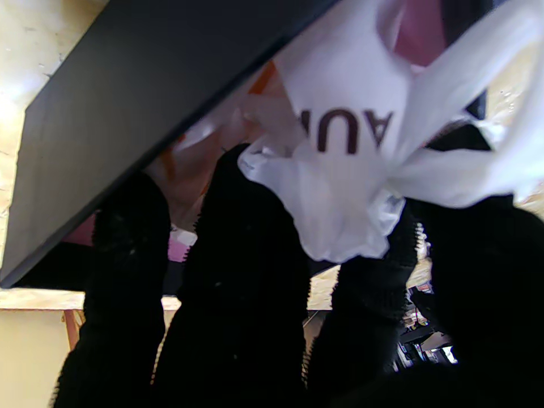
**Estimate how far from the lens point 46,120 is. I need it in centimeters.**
10.4 centimeters.

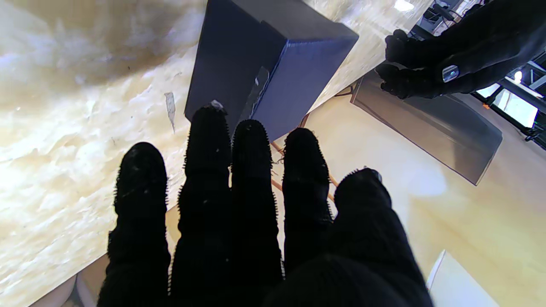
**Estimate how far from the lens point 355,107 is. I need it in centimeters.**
69.0 centimeters.

